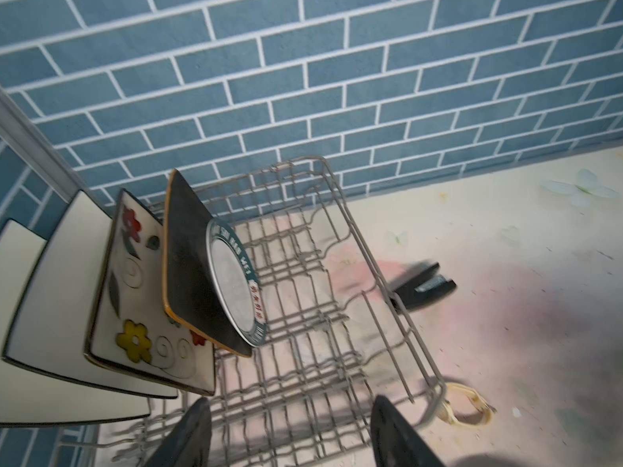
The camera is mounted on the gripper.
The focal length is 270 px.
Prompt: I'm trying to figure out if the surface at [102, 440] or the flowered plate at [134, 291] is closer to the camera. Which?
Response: The flowered plate at [134, 291].

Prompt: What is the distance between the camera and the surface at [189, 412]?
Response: 72 mm.

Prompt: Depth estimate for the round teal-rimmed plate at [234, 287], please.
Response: 373 mm.

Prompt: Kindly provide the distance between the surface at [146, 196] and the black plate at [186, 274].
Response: 314 mm.

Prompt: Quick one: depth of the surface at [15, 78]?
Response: 347 mm.

